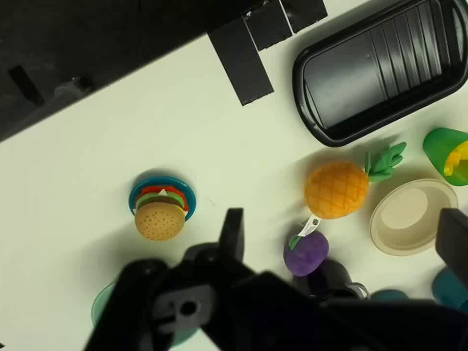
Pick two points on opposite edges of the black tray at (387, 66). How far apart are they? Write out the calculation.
True size: about 14.8 cm
Opposite edges: (364, 19), (409, 113)
Size in the image = sqrt((409 - 364)^2 + (113 - 19)^2) = 104 px
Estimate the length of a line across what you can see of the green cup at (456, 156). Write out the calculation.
True size: about 7.6 cm
Opposite edges: (448, 182), (464, 132)
Size in the image = sqrt((464 - 448)^2 + (182 - 132)^2) = 52 px
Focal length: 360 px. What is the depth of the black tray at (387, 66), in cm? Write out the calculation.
Distance = focal length * true size / size in the image = 360 * 14.8 / 104 = 51.2 cm
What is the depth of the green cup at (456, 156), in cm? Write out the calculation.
Distance = focal length * true size / size in the image = 360 * 7.6 / 52 = 52.6 cm
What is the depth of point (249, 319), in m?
0.091
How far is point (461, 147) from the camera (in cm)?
52.2
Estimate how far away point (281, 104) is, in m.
0.524
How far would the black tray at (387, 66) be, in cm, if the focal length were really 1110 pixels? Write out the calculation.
Distance = focal length * true size / size in the image = 1110 * 14.8 / 104 = 158.0 cm
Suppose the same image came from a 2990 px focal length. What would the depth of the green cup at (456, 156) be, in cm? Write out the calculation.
Distance = focal length * true size / size in the image = 2990 * 7.6 / 52 = 437.0 cm
